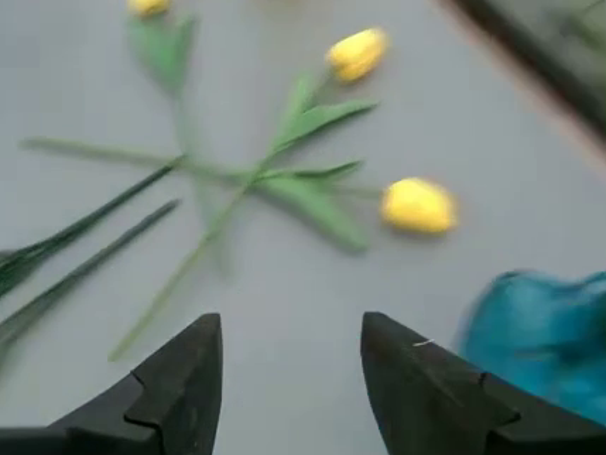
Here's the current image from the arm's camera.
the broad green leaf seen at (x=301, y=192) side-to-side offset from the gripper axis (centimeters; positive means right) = 3
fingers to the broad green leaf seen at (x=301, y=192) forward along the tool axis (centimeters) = 23
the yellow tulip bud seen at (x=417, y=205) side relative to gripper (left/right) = right
